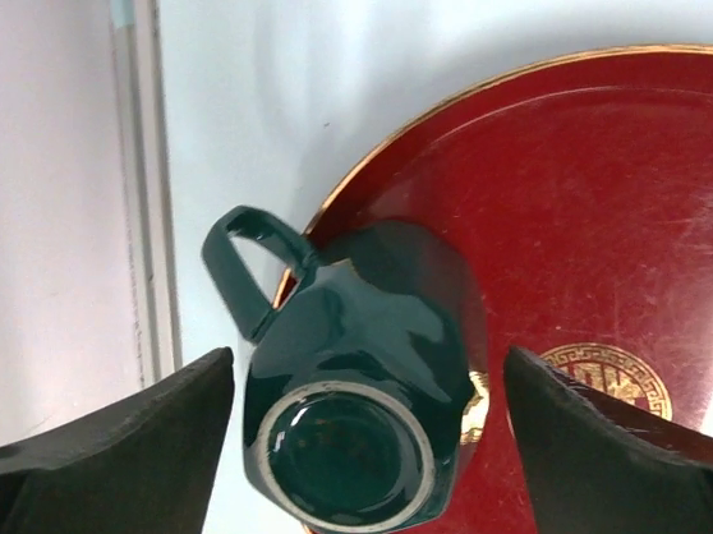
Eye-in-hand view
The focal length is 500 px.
From the viewpoint of someone looking out from the camera, is the red tray at 602,184 on their right or left? -> Right
To nest the gold emblem at 610,369 onto the dark green mug at 366,408, which horizontal direction must the gold emblem at 610,369 move as the camera sees it: right or left? -> Left
Which would survive longer if the image were gradually cropped from the left: the dark green mug at 366,408 or the gold emblem at 610,369? -> The gold emblem
Suppose the dark green mug at 366,408 and the gold emblem at 610,369 traded spots. Would the dark green mug at 366,408 then be nearer the camera than the gold emblem at 610,369? -> No
Pulled directly away from the camera, would the gold emblem at 610,369 lead the way ahead of the dark green mug at 366,408? -> Yes
